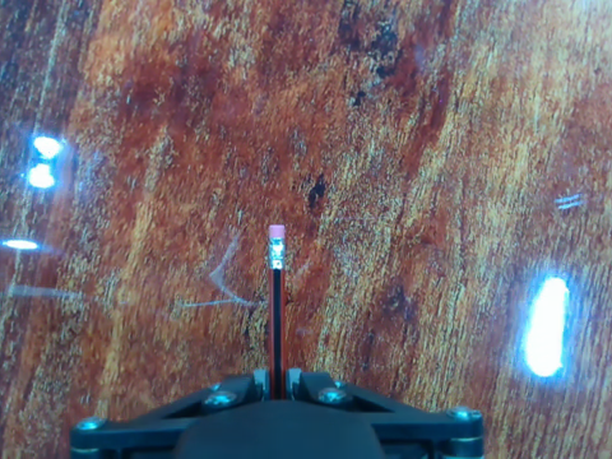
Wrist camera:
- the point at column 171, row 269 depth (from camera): 311 mm.
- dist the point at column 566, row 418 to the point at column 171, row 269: 222 mm.
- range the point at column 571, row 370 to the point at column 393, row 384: 92 mm.
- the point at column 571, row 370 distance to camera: 306 mm.
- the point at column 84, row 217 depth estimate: 313 mm.
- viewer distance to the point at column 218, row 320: 311 mm.
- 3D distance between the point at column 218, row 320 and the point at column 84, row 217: 93 mm.
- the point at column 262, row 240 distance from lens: 310 mm.
